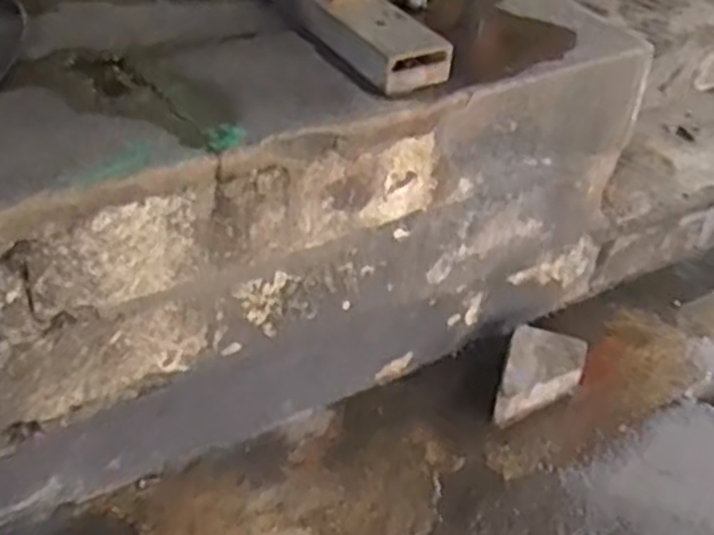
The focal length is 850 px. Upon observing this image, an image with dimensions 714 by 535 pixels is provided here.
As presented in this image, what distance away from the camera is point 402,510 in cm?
143.2

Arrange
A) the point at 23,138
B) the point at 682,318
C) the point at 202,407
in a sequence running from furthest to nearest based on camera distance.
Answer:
the point at 682,318 → the point at 202,407 → the point at 23,138

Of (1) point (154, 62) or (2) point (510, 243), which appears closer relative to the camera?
(1) point (154, 62)

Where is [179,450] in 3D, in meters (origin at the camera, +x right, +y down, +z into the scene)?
(-0.298, 0.308, 1.421)

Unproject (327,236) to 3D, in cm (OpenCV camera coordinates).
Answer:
(-4.6, -4.9, 134.4)

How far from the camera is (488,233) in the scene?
157.1cm

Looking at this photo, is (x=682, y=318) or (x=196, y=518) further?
(x=682, y=318)

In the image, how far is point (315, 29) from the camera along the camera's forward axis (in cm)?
144.0

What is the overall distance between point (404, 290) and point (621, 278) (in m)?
0.629

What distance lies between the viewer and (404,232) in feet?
4.742

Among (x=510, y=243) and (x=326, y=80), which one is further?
(x=510, y=243)

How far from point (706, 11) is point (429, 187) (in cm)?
102.7

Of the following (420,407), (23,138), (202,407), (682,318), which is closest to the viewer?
(23,138)

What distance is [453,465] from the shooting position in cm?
150.6

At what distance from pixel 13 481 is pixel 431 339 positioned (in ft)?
2.570

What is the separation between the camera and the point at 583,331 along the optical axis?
1.783 m

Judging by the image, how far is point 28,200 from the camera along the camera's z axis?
3.403ft

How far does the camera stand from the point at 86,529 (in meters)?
1.331

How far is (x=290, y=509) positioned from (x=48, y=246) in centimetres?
60.5

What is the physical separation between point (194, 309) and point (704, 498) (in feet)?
3.075

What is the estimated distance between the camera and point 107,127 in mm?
1126

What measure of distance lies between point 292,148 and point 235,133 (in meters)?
0.084

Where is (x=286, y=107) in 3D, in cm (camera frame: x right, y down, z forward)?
(-10.7, -24.3, 129.1)
